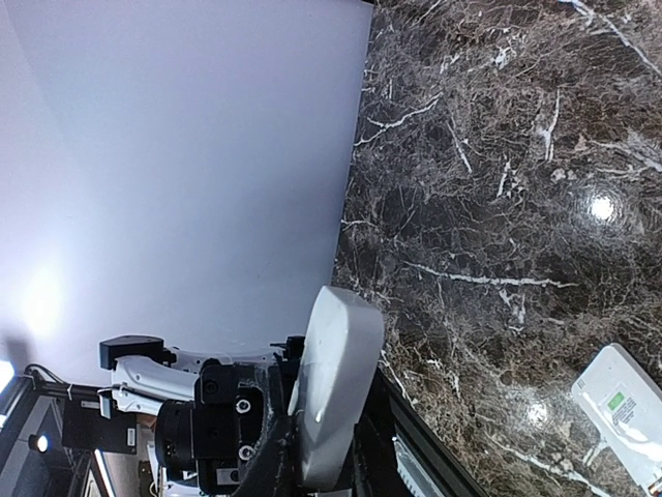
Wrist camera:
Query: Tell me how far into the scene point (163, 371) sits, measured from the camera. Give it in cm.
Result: Depth: 33.5 cm.
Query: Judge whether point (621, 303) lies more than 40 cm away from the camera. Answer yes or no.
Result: no
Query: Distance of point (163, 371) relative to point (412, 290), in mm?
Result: 336 mm or so.
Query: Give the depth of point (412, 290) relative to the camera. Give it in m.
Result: It's 0.483 m away.
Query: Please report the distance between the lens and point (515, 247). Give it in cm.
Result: Somewhere near 31.3 cm.
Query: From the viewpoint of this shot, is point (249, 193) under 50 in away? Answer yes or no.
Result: yes
